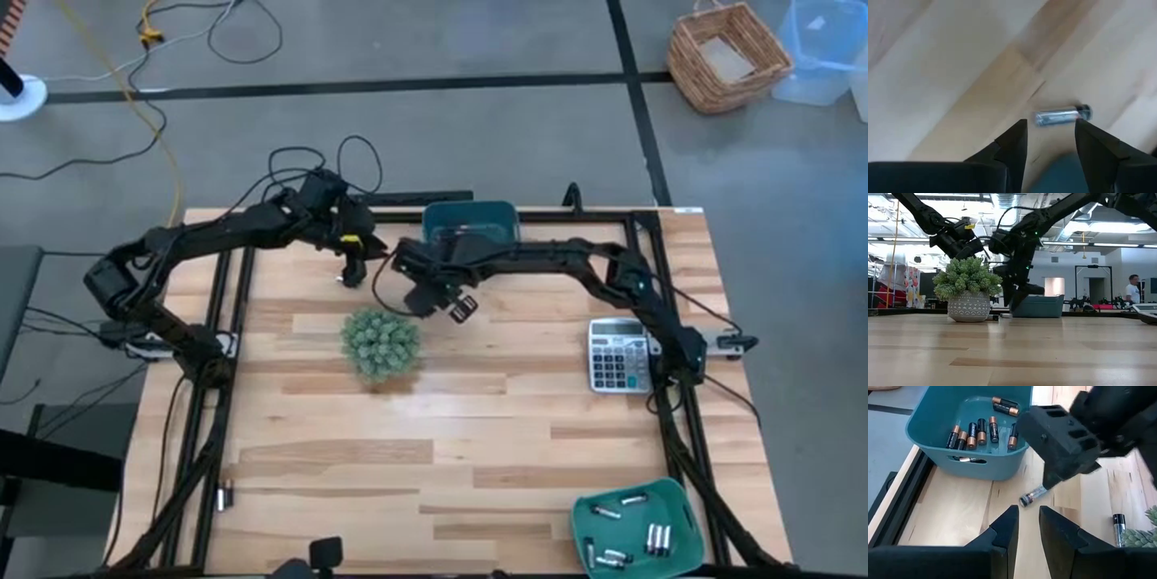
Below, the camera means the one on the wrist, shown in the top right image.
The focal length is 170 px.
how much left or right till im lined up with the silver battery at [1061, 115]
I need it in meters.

Right by 0.012 meters

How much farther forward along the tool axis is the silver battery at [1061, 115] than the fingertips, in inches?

Around 1.2 inches

